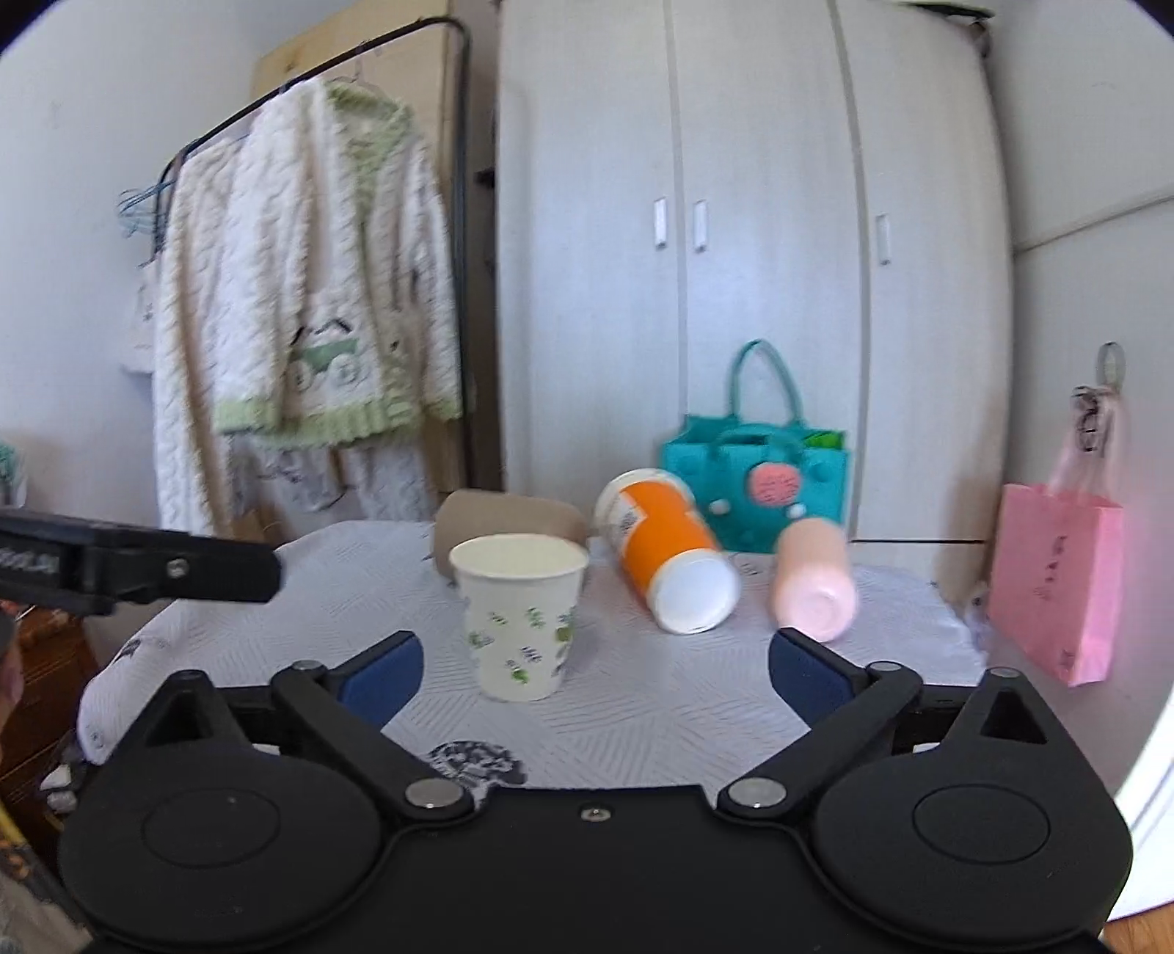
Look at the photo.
In a depth image where larger numbers mean farther from the camera, which would have the larger value, the white paper cup at 519,584 or the orange cup at 646,511? -> the orange cup
If the only one of the white paper cup at 519,584 and the orange cup at 646,511 left unmoved is the one nearest the lens, is the orange cup at 646,511 left unmoved? -> no
